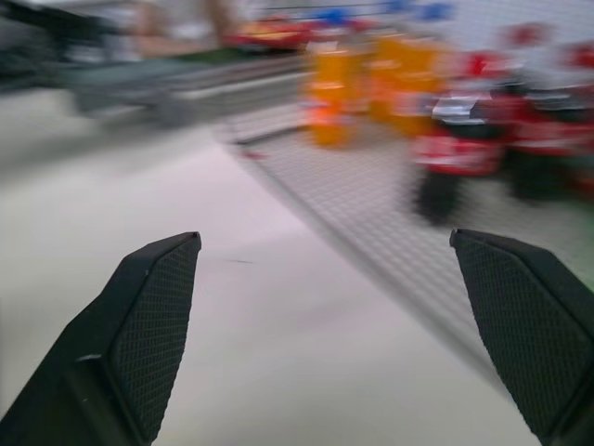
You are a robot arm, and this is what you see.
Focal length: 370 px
The camera depth at the surface at <548, 352> is 6.5 centimeters.
From the viewpoint of this photo, the surface at <577, 411> is 6.1 centimeters away.
The surface at <505, 354> lies at roughly 7.8 centimeters from the camera.
The surface at <557, 389> has a depth from the camera of 6.3 centimeters.
The camera sees the surface at <541, 305> at a depth of 6.7 centimeters.
In this image, the depth of the surface at <141, 357> is roughly 6.4 centimeters.
The distance between the lens and the surface at <564, 361> is 6.1 centimeters.
Measured in 3D, the distance from the surface at <505, 354> to the surface at <577, 411> is 1.7 centimeters.
